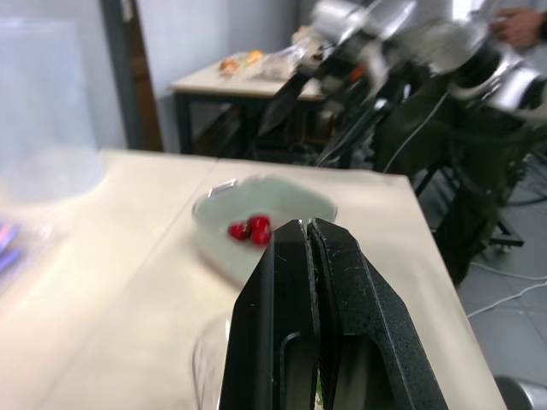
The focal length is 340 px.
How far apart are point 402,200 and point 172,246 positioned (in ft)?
1.269

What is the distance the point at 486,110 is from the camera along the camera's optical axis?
1.159 feet

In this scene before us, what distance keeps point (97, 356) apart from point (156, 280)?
108 mm

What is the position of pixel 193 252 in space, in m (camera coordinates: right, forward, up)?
(-0.106, 0.447, -0.063)

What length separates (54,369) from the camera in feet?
0.989

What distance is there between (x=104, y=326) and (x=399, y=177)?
560 millimetres

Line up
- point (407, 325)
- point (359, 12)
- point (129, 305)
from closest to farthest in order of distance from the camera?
point (407, 325), point (359, 12), point (129, 305)

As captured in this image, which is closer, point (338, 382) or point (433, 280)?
point (338, 382)

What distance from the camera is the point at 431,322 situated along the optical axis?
0.354 metres

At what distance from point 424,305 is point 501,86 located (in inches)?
9.56

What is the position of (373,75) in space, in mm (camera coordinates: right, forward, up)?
(83, 281, 108)

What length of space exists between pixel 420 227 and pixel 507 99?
220mm

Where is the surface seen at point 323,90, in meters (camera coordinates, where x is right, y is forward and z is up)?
(0.044, 0.298, 0.101)

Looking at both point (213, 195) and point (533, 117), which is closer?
point (533, 117)

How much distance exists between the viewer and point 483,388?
292 millimetres

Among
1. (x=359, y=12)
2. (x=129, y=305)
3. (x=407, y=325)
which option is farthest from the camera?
(x=129, y=305)

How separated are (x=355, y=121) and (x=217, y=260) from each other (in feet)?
0.747

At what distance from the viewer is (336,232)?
81mm

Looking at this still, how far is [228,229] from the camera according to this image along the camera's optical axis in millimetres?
456

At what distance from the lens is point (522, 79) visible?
0.339 meters

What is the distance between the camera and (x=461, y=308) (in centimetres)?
37.2

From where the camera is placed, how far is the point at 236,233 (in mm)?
444

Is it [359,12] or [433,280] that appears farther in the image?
[433,280]
